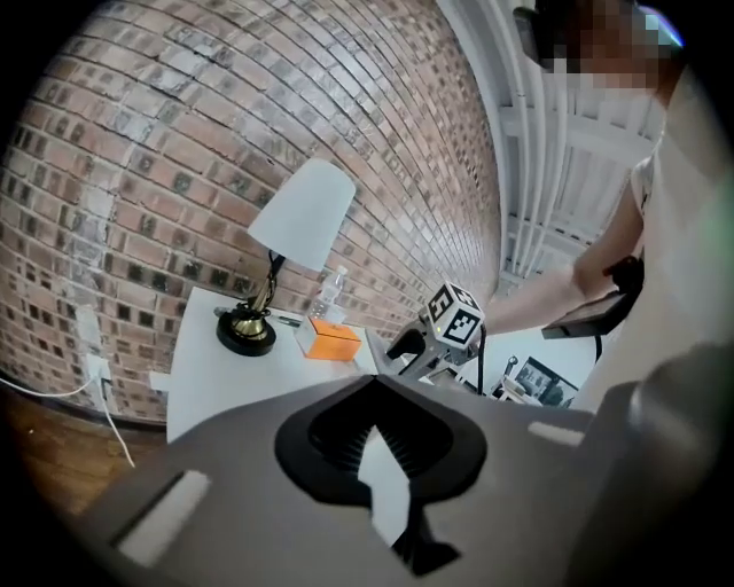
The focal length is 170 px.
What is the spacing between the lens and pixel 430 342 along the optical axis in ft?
0.921

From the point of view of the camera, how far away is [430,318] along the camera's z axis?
0.908 feet

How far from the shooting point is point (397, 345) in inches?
13.73

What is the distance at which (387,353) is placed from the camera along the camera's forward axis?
0.362 meters

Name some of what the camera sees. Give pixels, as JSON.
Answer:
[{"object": "plastic bottle", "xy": [329, 294]}]
